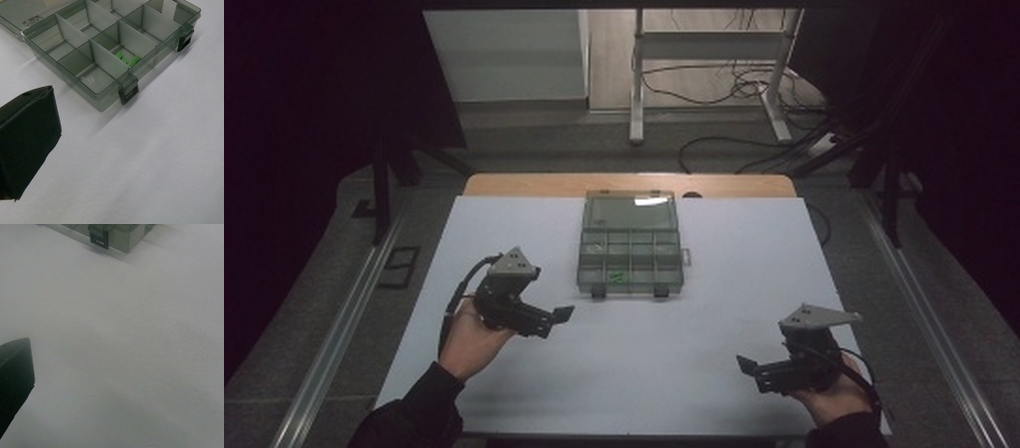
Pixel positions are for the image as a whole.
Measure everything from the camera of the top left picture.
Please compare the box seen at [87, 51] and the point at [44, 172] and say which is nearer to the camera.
the point at [44, 172]

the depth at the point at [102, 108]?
~22.9 cm

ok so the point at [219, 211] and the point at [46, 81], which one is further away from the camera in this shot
the point at [46, 81]

